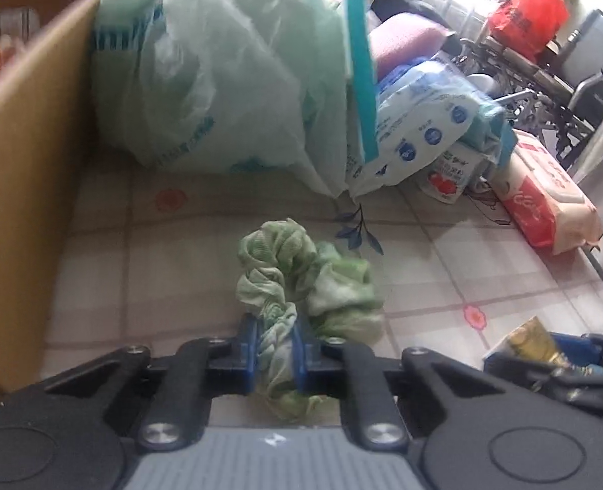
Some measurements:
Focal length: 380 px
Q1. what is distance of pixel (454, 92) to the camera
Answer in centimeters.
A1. 25.0

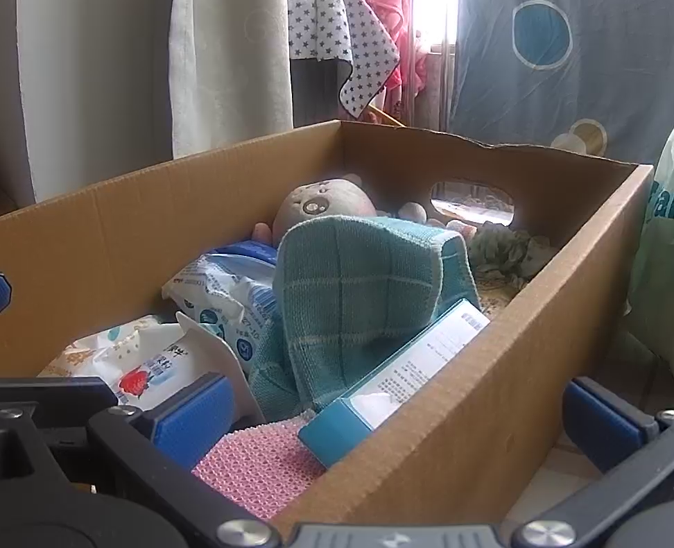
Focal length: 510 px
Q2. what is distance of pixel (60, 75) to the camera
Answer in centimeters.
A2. 70.9

